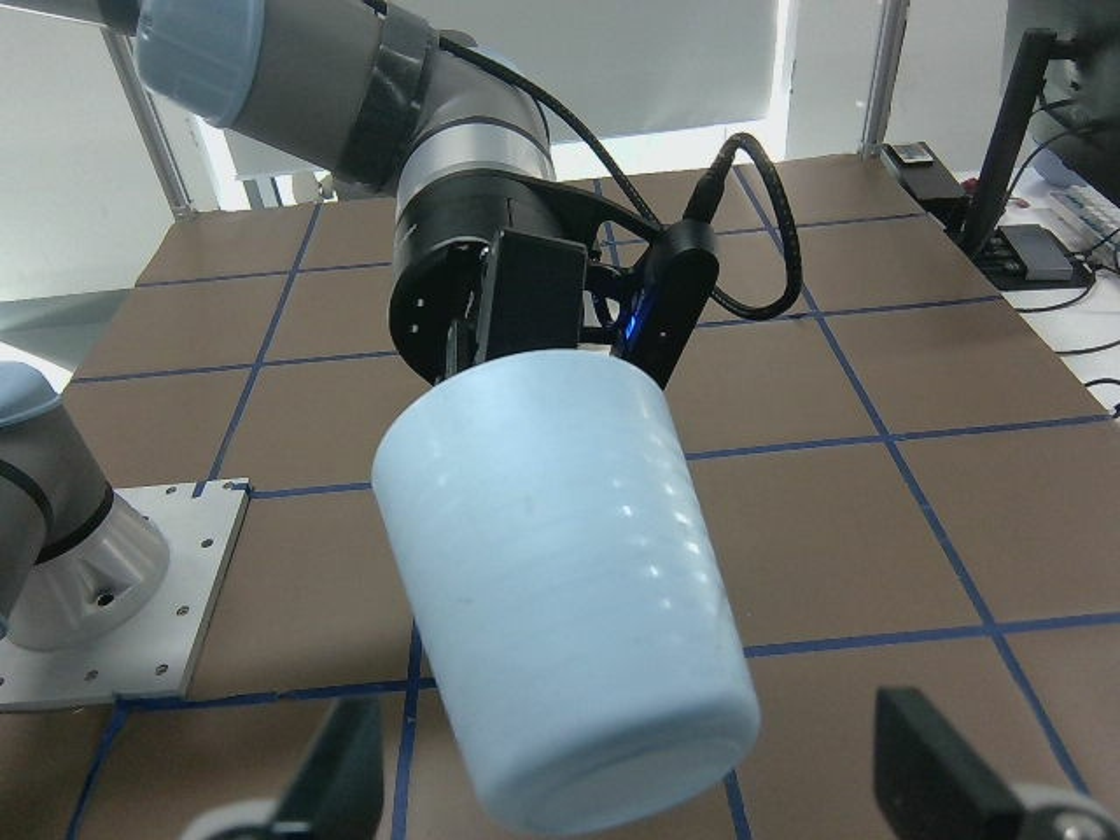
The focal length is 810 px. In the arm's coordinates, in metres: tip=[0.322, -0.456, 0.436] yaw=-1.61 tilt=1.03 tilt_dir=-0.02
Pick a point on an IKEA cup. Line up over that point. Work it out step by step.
IKEA cup: at (562, 594)
Going straight down, the gripper lands at: (623, 713)
Offset right in the picture ~ -0.011 m
Offset up in the picture ~ 0.023 m
Picture right, in the arm's axes = (cos(yaw), sin(yaw)) = (cos(-1.61), sin(-1.61)) = (-0.039, -0.999)
Picture up, in the arm's axes = (-sin(yaw), cos(yaw)) = (0.999, -0.039)
Move = offset right * picture right + offset up * picture up = -0.011 * (-0.039, -0.999) + 0.023 * (0.999, -0.039) = (0.023, 0.010) m
New position = tip + move = (0.322, -0.456) + (0.023, 0.010) = (0.345, -0.446) m
Length of the move = sqrt(0.023**2 + 0.010**2) = 0.025 m
Lined up before the move (within 0.02 m)? 0.025 >= 0.02, so no
